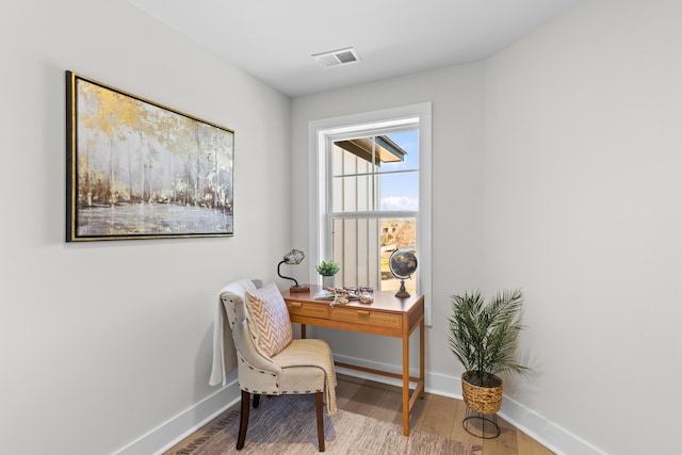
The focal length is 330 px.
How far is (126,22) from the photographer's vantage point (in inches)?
69.8

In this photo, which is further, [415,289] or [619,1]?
[415,289]

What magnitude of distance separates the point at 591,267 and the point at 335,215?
198 centimetres

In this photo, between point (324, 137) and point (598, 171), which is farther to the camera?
point (324, 137)

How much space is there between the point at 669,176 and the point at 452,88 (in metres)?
1.51

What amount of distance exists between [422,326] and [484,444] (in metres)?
0.84

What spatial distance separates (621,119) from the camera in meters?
1.65

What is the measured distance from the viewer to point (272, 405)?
2.47 metres

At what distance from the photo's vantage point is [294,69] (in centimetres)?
258

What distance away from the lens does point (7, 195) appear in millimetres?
1354

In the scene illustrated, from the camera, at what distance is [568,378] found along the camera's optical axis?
191cm

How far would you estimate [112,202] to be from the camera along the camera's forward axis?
1.69 meters

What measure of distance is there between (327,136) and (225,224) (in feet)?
4.37

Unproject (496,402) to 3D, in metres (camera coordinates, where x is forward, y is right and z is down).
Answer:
(2.04, 0.95, 1.07)

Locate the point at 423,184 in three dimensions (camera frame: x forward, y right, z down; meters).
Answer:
(2.67, 0.66, -0.34)

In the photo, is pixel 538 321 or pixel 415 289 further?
pixel 415 289

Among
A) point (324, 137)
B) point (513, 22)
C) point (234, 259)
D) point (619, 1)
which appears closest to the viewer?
point (619, 1)

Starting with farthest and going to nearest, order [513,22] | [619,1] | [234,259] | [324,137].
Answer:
[324,137], [234,259], [513,22], [619,1]

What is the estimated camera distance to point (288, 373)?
6.42 feet

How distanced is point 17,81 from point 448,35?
2.25 m

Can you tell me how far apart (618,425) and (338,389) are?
1.80 m

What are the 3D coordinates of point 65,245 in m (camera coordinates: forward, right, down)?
(1.54, -1.27, 0.08)

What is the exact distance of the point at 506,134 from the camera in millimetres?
2297
